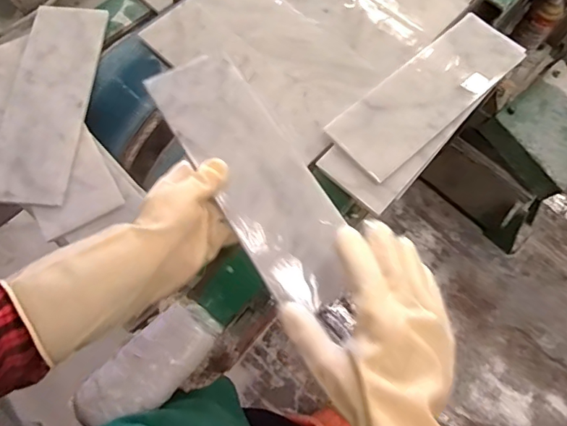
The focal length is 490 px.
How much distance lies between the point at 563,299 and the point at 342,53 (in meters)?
1.055

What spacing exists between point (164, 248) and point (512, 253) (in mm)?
1239

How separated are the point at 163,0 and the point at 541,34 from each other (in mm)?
780

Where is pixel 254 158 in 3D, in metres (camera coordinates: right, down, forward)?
(-0.030, -0.057, 0.505)

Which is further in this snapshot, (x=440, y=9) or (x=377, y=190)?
(x=440, y=9)

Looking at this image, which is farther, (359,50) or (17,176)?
(359,50)

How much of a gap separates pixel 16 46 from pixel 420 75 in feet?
1.800

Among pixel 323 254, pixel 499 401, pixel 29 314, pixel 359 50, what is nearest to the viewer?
pixel 29 314

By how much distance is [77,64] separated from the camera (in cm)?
63.7

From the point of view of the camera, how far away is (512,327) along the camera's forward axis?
134.5 cm

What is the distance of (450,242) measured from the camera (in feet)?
4.681

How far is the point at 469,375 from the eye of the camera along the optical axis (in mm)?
1287

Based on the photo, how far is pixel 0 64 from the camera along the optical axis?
63.3cm

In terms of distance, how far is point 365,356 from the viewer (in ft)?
1.204

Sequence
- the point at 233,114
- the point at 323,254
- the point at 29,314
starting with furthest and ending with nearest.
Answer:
1. the point at 233,114
2. the point at 323,254
3. the point at 29,314

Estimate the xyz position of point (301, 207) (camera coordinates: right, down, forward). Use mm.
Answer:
(18, -6, 490)

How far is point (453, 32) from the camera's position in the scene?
2.257 ft

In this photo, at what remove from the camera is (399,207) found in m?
1.414

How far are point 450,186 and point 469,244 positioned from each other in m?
0.245

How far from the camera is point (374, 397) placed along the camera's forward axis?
353 mm

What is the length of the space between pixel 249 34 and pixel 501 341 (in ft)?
3.460

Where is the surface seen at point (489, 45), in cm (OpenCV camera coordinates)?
(28.5, -23.4, 68.8)

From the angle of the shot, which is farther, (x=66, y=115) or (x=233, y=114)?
(x=66, y=115)
